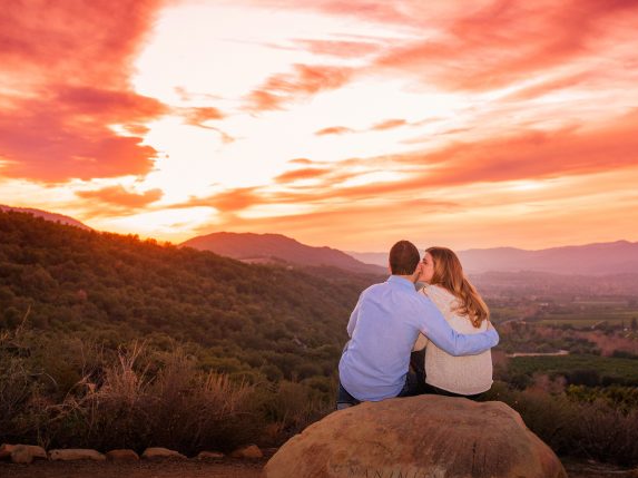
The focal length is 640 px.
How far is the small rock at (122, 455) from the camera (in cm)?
721.9
